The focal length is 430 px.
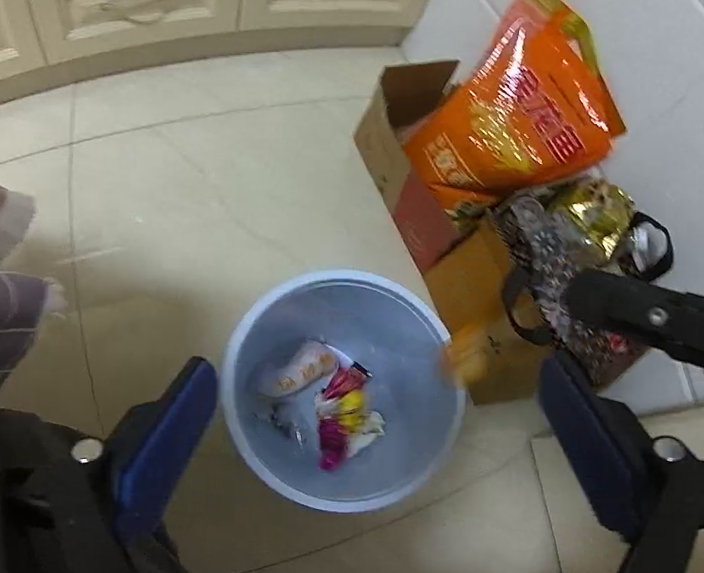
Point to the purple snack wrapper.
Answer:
[335, 431]

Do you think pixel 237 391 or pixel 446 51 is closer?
pixel 237 391

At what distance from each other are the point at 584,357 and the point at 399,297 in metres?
0.262

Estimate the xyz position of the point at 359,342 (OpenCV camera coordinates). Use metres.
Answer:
(0.011, 0.081, 0.621)

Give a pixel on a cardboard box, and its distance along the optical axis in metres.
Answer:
(402, 167), 0.667 metres

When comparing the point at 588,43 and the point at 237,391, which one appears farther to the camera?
the point at 588,43

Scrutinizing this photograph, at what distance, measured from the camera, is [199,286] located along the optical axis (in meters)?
0.675

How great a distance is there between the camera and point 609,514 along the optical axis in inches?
2.67

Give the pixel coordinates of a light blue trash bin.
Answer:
(260,334)

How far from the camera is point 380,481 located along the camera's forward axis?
46.7cm

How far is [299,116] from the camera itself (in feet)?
2.721

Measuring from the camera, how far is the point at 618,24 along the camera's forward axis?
446mm

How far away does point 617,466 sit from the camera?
0.068m

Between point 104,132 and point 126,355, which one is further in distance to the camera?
point 104,132

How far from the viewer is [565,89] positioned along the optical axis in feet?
1.768

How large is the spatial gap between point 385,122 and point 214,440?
0.564 metres

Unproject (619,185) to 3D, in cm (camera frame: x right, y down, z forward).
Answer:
(40.5, -14.5, 55.3)

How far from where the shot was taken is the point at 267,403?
61.0cm

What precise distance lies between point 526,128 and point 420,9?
0.474 m

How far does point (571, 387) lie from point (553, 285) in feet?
1.502
